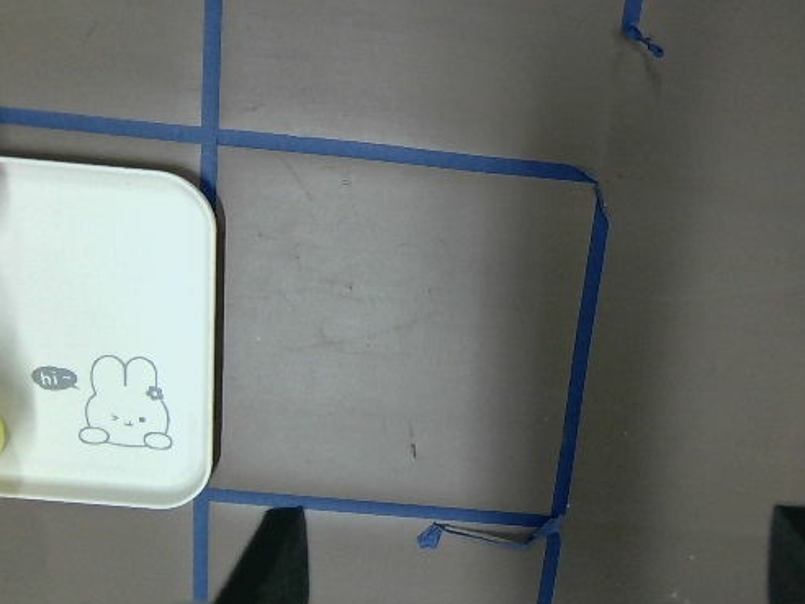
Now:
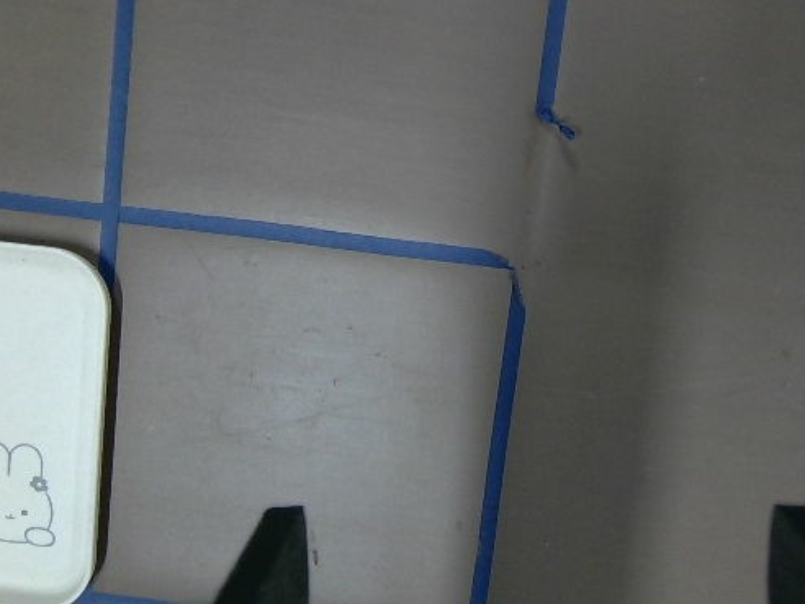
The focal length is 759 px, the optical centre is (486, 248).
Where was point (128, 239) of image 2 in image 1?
[228, 161]
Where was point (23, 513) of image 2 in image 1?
[141, 419]
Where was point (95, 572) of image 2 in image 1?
[212, 470]
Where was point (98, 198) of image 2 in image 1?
[197, 122]
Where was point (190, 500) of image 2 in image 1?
[296, 402]
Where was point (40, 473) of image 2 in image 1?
[155, 383]
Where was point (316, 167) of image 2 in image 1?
[408, 88]
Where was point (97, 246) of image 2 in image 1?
[198, 168]
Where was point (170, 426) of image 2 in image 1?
[276, 336]
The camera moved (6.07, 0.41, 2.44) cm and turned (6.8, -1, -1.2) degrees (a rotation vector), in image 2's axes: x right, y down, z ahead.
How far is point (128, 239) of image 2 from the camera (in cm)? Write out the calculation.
Same point in image 1: (228, 161)
Lens distortion: small
With the camera's turn undone = (228, 161) rotated by (-6.8, 1, 1.2) degrees = (245, 247)
Shift in x = 245 - 128 = 117 px
Pixels from centre = 245 - 486 = -241 px
Depth = (focal length * move right - pixels from centre * move ahead) / shift = (759 * 6.07 - (-241) * 2.44) / 117 = (4607.13 - (-588.04)) / 117 = 5195.17 / 117 = 44.4 cm
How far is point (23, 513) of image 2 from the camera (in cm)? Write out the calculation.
Same point in image 1: (141, 419)
Lens distortion: small
With the camera's turn undone = (141, 419) rotated by (-6.8, 1, 1.2) degrees = (141, 507)
Shift in x = 141 - 23 = 118 px
Pixels from centre = 141 - 486 = -345 px
Depth = (focal length * move right - pixels from centre * move ahead) / shift = (759 * 6.07 - (-345) * 2.44) / 118 = (4607.13 - (-841.8)) / 118 = 5448.93 / 118 = 46.2 cm
